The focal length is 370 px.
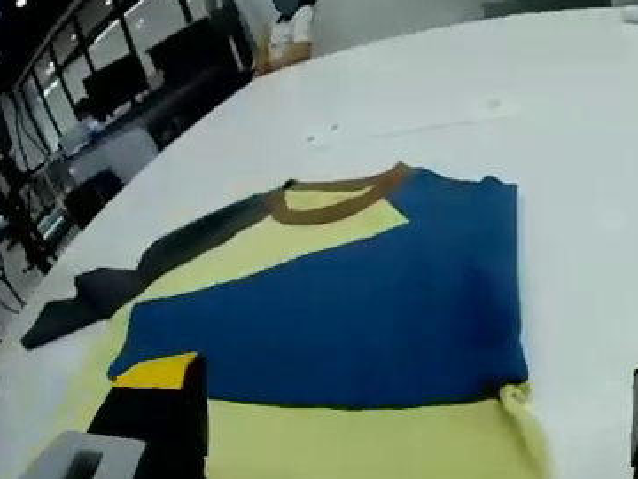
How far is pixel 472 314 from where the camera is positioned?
6.98 inches

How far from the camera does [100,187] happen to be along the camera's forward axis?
2.245 meters

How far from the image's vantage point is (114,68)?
7.725 feet

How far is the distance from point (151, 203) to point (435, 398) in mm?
517

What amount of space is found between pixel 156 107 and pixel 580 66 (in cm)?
217.5

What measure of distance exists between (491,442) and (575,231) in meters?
0.140

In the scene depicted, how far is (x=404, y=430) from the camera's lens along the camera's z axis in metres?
0.154

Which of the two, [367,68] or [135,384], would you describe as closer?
[135,384]

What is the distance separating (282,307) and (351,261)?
0.184 ft

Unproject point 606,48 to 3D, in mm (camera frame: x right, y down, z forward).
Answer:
(416, -283, 380)

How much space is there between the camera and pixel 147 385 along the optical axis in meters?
0.094

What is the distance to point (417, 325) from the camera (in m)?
0.191

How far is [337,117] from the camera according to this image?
50.1 cm

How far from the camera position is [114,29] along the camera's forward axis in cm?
344.8

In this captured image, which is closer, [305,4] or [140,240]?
[140,240]

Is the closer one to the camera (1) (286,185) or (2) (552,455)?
(2) (552,455)

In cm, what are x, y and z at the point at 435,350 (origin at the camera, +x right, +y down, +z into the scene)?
(5.5, 5.6, 17.5)

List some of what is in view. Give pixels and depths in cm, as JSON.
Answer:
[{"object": "brown collar", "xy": [341, 196], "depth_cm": 32.3}]
